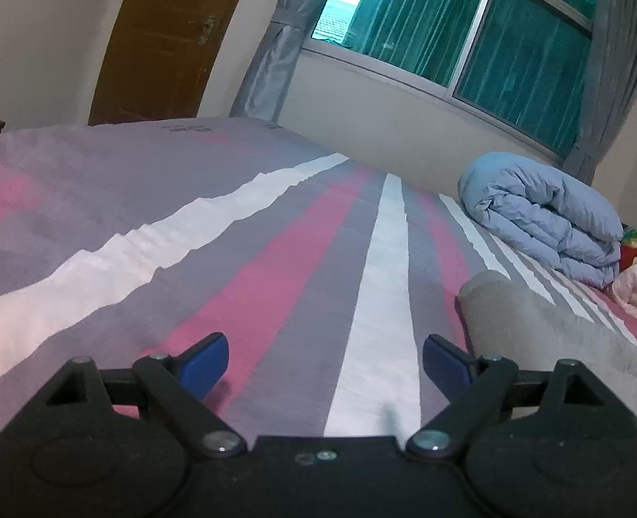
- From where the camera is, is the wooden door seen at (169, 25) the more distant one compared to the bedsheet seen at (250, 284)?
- yes
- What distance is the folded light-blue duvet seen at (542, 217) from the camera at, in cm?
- I'd say 84.1 centimeters.
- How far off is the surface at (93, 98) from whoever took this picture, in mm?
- Somewhere near 1620 millimeters.
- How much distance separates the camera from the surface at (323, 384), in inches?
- Close to 7.8 inches.
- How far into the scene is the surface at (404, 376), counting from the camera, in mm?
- I'd estimate 228 millimeters.
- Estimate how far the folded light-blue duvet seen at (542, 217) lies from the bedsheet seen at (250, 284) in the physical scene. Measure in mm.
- It's about 891 millimeters.
